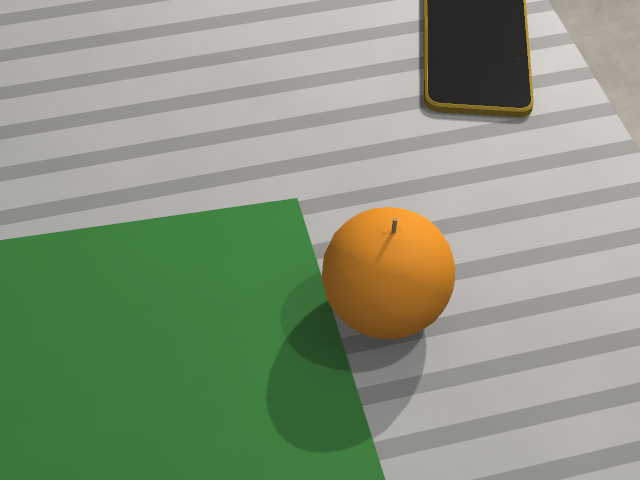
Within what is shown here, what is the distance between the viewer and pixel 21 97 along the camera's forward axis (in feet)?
3.255

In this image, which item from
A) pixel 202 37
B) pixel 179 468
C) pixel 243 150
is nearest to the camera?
pixel 179 468

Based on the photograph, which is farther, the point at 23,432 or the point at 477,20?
the point at 477,20

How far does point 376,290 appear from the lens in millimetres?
825

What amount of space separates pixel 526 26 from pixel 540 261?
0.207 metres

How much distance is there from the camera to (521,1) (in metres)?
1.068

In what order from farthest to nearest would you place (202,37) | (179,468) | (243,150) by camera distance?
(202,37)
(243,150)
(179,468)

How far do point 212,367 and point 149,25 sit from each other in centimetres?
29.5

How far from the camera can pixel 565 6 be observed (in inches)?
81.99

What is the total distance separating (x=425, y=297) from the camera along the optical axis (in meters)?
0.831

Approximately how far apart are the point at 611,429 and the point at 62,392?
0.989ft

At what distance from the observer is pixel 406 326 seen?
2.751ft

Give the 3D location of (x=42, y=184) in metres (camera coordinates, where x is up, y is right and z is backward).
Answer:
(0.034, -0.171, -0.942)

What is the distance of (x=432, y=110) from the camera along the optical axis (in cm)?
100.0

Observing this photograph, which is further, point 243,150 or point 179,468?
point 243,150

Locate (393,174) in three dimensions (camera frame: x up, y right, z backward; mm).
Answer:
(41, 46, -962)

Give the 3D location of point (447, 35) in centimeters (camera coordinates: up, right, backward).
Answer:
(13.9, 8.7, -104.1)

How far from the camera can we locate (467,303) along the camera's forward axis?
89.5cm

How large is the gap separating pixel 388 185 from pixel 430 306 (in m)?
0.140

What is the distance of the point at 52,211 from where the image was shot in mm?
927

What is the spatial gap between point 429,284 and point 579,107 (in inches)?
9.47

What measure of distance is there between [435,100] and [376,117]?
40 millimetres
